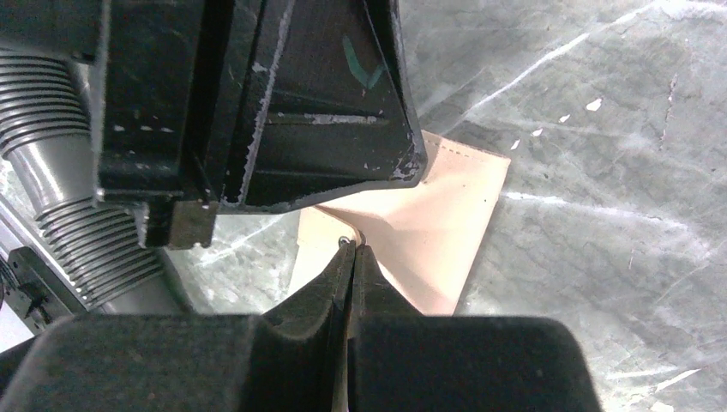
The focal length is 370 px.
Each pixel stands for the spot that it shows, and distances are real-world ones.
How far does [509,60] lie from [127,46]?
0.131 meters

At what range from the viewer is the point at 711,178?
0.127 m

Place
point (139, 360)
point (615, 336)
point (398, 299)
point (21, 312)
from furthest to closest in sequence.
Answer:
point (21, 312) → point (615, 336) → point (398, 299) → point (139, 360)

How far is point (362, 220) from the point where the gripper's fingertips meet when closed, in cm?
1.8

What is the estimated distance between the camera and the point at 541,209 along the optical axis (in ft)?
0.493

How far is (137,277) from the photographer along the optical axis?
8.80 inches

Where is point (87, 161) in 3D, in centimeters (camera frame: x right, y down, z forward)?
(-17.0, -2.6, 22.2)

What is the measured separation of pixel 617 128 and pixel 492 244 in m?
0.064

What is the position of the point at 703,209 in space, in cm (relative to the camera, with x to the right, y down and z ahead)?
(11.8, 0.2, 13.0)

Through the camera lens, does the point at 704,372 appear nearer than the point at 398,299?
No

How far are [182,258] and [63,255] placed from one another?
6.3 centimetres

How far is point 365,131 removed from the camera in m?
0.109

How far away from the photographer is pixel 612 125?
0.133 metres

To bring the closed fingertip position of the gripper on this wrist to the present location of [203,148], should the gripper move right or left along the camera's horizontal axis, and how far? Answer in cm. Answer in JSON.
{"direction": "left", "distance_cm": 2.5}

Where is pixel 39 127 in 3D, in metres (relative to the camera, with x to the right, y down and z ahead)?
(-0.188, -0.044, 0.209)

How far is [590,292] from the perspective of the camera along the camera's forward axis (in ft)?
0.496

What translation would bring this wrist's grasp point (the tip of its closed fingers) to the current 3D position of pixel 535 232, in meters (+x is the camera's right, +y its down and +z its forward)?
(0.074, -0.007, 0.004)

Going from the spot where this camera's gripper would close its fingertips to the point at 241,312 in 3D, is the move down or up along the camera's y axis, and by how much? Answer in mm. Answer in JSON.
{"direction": "down", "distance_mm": 49}

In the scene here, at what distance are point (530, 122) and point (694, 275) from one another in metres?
0.082

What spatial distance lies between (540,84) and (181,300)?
0.801ft

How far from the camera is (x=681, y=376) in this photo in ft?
0.481

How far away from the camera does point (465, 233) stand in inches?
5.74

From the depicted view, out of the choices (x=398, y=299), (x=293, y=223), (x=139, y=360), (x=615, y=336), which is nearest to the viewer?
(x=139, y=360)

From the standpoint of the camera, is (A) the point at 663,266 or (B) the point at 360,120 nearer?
(B) the point at 360,120

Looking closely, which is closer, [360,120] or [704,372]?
[360,120]

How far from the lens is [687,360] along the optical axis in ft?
0.473

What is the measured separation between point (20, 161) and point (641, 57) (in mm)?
302
